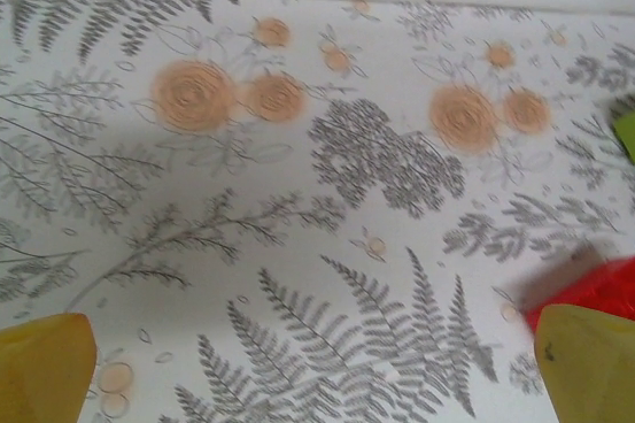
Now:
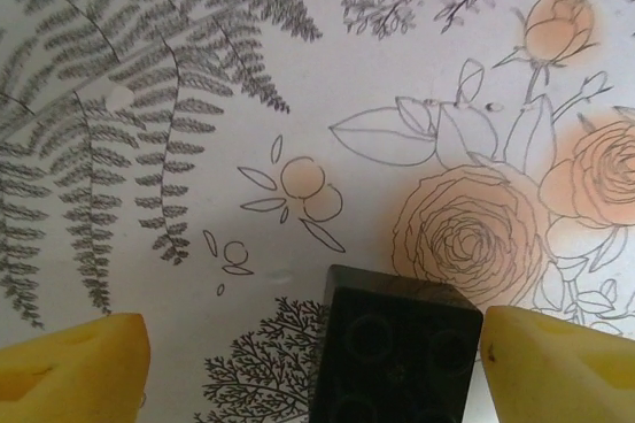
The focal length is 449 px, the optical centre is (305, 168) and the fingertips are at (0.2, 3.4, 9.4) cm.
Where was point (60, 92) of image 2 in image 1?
[364, 360]
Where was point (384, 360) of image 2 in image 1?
out of view
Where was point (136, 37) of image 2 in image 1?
[409, 346]
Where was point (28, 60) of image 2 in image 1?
[353, 337]
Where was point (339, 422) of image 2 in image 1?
out of view
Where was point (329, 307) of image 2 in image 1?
out of view
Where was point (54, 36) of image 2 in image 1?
[370, 329]
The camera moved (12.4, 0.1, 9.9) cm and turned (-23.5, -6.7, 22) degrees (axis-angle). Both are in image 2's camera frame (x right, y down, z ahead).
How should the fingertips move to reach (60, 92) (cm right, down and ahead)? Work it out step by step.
In image 1: (364, 360)
Lens distortion: small
With the camera's turn undone = (364, 360) rotated by (23.5, 6.7, -22) degrees = (443, 128)
Parallax in x = 443 - 60 = 383 px
Pixels from centre = 443 - 305 = 138 px
Depth = (focal length × move right - pixels from centre × move ahead) / parallax = (449 × 12.4 - 138 × 9.9) / 383 = (5567.6 - 1366.2) / 383 = 4201.4 / 383 = 11.0 cm
Right of the camera = (x - centre x) × depth / focal length = (60 - 305) × 11.0 / 449 = -6.0 cm
Down from the camera = (y - centre y) × depth / focal length = (92 - 168) × 11.0 / 449 = -1.9 cm
From the fingertips = (right, down, depth) - fingertips = (-6.0, -1.9, 11.0) - (0.2, 3.4, 9.4) = (-6.2, -5.3, 1.6) cm
Is that point where the fingertips would close? no
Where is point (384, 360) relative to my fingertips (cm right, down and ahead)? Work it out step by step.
In image 1: out of view, so can't triangulate
Estimated depth ≈ 9.1 cm
Right of the camera = (x - centre x) × depth / focal length = (384 - 305) × 9.1 / 449 = 1.6 cm
Down from the camera = (y - centre y) × depth / focal length = (360 - 168) × 9.1 / 449 = 3.9 cm
From the fingertips = (right, down, depth) - fingertips = (1.6, 3.9, 9.1) - (0.2, 3.4, 9.4) = (1.4, 0.5, -0.3) cm
Is that point where the fingertips would close? yes
